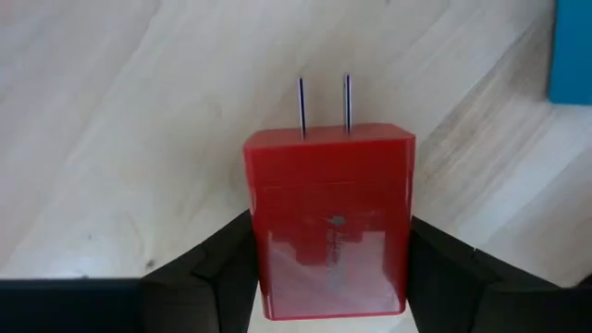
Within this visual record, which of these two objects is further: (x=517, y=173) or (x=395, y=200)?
(x=517, y=173)

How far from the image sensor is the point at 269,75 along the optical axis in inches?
3.75

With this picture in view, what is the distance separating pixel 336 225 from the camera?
8.1cm

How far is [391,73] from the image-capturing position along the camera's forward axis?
95 millimetres

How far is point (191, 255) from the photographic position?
0.069m

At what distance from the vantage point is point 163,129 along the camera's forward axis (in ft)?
0.326

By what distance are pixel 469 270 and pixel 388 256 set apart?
24 millimetres

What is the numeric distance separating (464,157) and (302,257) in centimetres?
6.7

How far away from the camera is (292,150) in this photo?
0.248ft

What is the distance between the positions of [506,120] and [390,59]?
4.5 cm

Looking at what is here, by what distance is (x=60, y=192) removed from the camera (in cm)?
10.5

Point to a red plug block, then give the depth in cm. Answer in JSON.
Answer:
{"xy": [330, 222], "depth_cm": 8.1}

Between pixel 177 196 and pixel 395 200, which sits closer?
pixel 395 200

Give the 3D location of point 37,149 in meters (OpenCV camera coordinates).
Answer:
(-0.089, -0.007, 0.101)

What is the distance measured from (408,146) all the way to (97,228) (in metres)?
0.110

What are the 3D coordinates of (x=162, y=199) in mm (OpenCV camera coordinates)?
(-49, 11, 106)

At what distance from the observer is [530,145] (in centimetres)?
10.2
